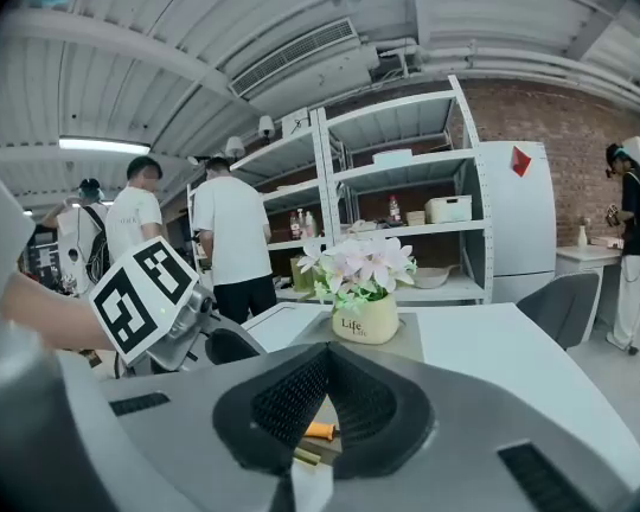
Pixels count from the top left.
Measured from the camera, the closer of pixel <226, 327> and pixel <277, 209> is pixel <226, 327>.
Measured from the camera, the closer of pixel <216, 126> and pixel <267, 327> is pixel <267, 327>.
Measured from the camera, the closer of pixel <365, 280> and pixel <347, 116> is pixel <365, 280>.
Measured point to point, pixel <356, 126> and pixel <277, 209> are 50 inches apart.
